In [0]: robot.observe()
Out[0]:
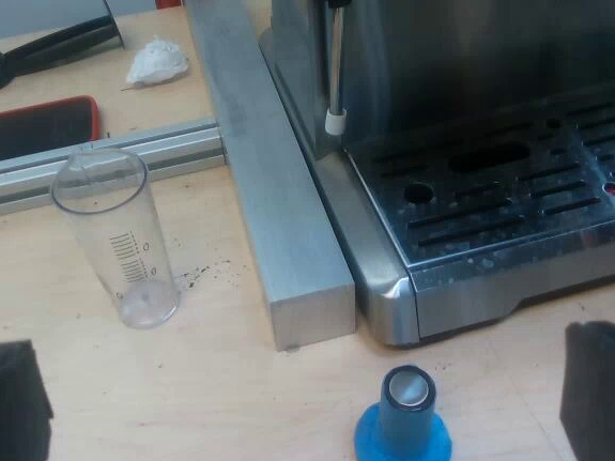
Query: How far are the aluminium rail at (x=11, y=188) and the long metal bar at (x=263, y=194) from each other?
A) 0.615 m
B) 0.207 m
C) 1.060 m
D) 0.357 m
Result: B)
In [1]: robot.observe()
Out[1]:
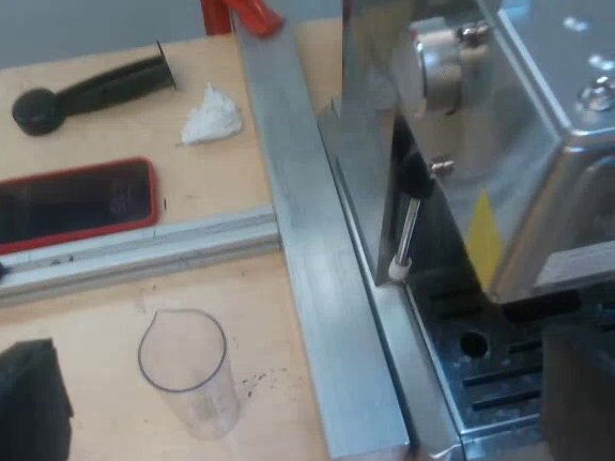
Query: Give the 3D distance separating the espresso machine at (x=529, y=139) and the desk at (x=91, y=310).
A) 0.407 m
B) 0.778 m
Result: A)
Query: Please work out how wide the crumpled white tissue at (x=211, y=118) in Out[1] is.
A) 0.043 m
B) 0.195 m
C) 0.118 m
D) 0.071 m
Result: A)
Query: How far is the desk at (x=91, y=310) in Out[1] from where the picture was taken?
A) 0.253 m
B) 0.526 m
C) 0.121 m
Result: B)
